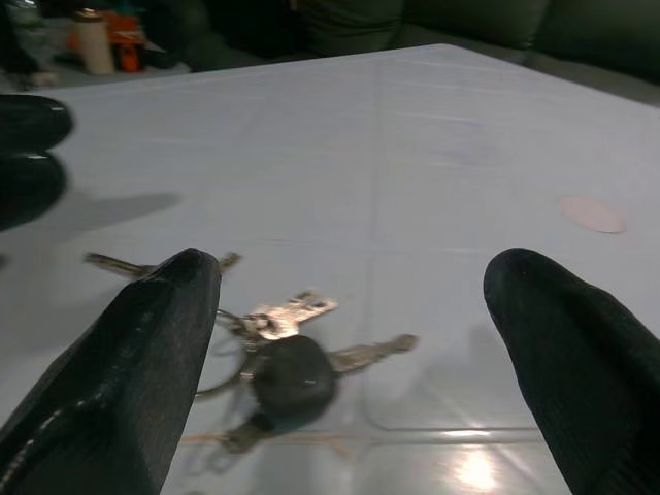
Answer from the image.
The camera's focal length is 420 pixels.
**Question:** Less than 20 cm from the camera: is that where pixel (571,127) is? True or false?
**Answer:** false

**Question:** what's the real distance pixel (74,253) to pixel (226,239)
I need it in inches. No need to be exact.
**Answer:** roughly 3 in

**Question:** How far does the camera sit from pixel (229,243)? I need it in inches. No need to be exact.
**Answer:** roughly 9 in

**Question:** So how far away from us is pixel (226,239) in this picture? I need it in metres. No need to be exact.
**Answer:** roughly 0.22 m

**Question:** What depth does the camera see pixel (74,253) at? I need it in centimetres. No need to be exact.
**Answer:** roughly 20 cm

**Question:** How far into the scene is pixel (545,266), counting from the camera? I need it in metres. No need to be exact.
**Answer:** roughly 0.09 m

